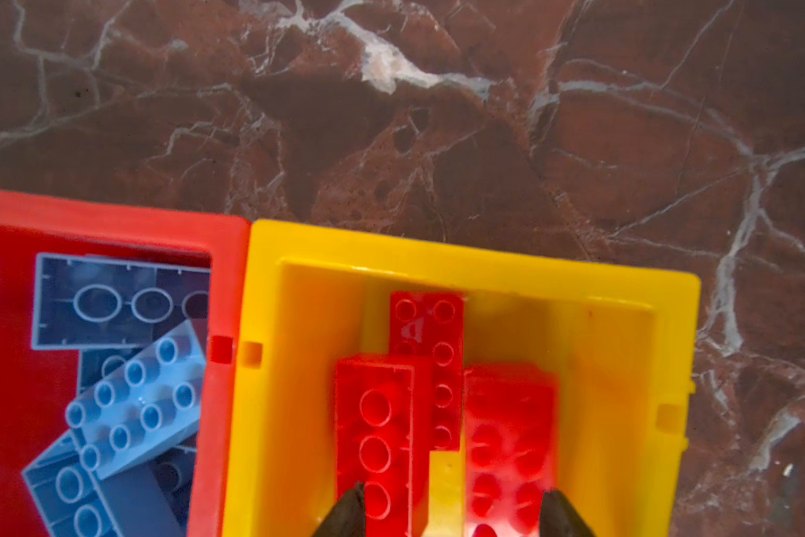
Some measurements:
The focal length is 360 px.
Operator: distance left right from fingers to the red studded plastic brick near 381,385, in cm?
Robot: Left: 2.2 cm
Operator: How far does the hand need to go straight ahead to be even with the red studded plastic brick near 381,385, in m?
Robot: 0.040 m
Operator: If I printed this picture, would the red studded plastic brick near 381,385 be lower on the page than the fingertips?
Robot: No
